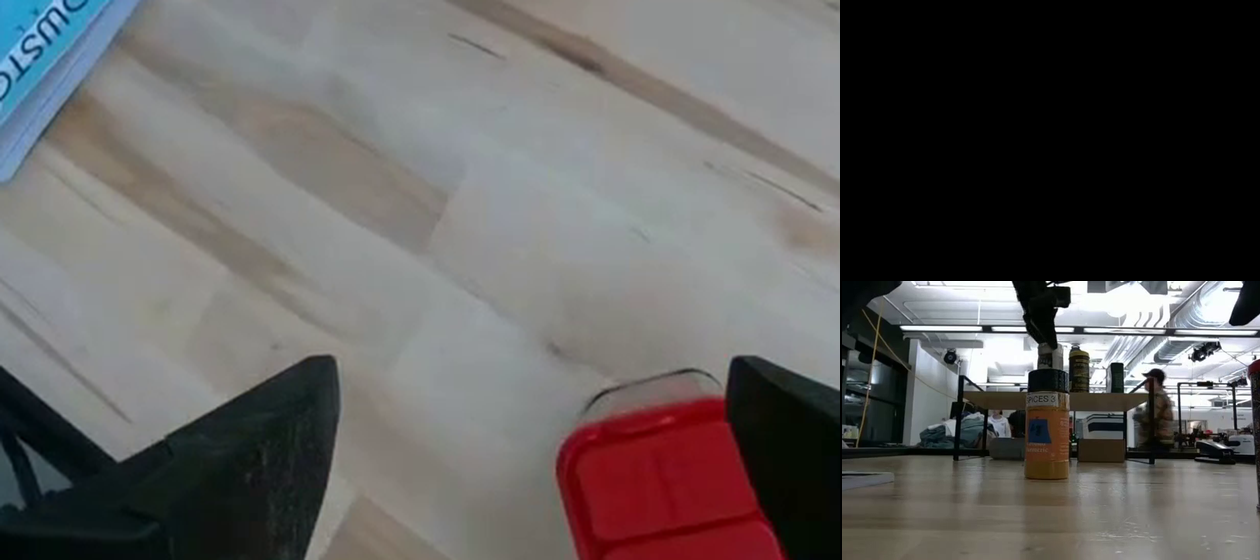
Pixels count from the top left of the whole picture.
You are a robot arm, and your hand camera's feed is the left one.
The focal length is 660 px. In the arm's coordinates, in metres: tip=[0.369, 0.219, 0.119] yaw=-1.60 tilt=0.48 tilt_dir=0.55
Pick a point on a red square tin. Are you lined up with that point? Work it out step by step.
Red square tin: at (676, 516)
Where the gripper would land: (606, 339)
Error right in the picture ≈ 0.022 m
Error up in the picture ≈ -0.033 m
Picture right, in the arm's axes = (cos(yaw), sin(yaw)) = (cos(-1.60), sin(-1.60)) = (-0.029, -1.000)
Picture up, in the arm's axes = (-sin(yaw), cos(yaw)) = (1.000, -0.029)
Move = error right × picture right + error up × picture up = 0.022 × (-0.029, -1.000) + (-0.033) × (1.000, -0.029) = (-0.034, -0.021) m
Goal = tip + move = (0.369, 0.219) + (-0.034, -0.021) = (0.335, 0.198) m
Distance to move = √((-0.034)² + (-0.021)²) = 0.040 m
Lined up (within 0.02 m)? 0.040 ≥ 0.02, so no
